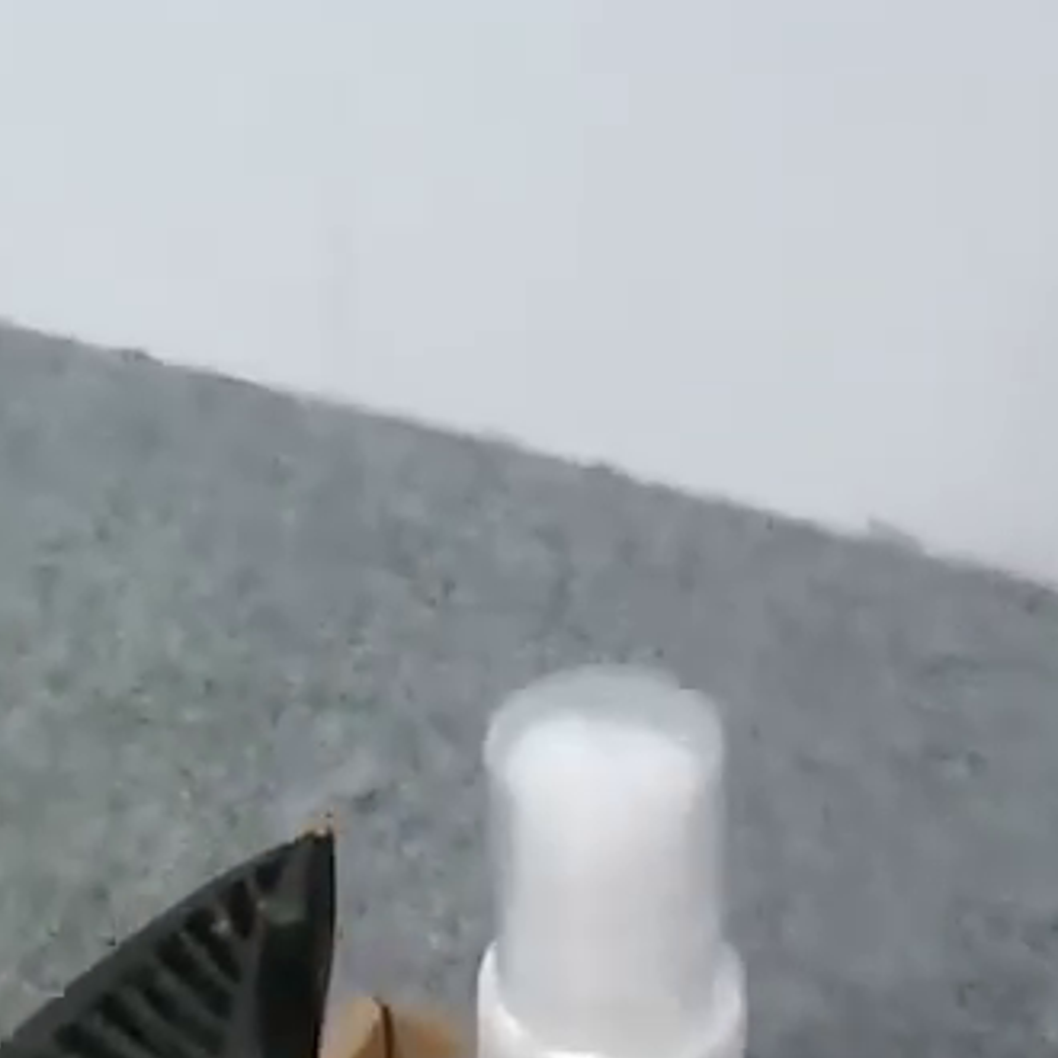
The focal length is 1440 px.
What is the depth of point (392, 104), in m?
0.315
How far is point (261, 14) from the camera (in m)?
0.310
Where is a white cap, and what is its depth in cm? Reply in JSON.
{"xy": [613, 979], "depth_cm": 11.3}
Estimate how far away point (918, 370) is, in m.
0.323
